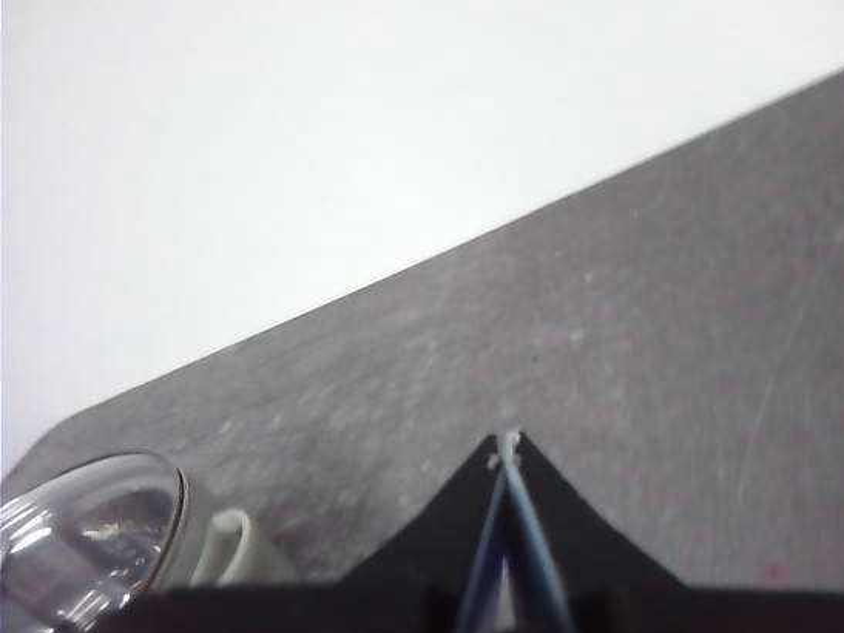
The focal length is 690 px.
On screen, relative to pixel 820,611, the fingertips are higher.
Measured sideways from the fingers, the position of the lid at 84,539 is 27.5 cm to the left.
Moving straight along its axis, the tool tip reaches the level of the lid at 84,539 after 25.8 cm.
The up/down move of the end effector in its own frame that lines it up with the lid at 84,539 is 22.8 cm down.
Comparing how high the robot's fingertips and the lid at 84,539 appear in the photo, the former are higher.
